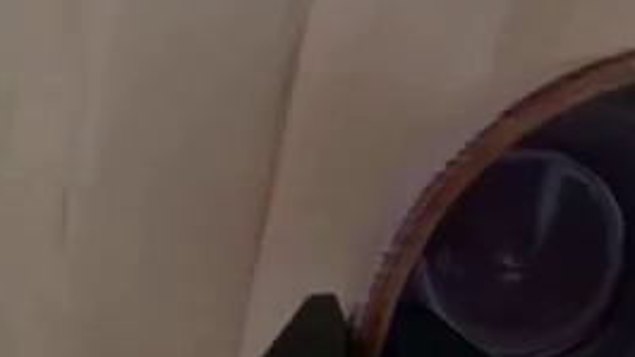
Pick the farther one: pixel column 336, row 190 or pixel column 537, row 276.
Pixel column 336, row 190
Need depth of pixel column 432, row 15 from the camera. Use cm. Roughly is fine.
About 19 centimetres
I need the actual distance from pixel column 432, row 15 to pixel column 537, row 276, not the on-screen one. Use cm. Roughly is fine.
About 7 centimetres
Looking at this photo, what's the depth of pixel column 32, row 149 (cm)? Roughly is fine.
About 19 centimetres
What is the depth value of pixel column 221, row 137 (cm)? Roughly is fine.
About 19 centimetres
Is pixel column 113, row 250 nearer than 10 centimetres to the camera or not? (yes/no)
No
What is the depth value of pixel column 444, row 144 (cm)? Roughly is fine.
About 19 centimetres
